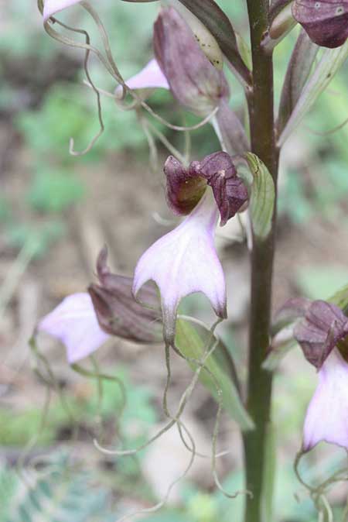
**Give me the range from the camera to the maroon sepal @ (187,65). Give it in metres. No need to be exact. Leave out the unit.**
0.22

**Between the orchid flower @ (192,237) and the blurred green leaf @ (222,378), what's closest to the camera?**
orchid flower

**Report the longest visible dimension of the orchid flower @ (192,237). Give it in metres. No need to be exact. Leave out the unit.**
0.03

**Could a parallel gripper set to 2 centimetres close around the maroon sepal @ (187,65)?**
yes

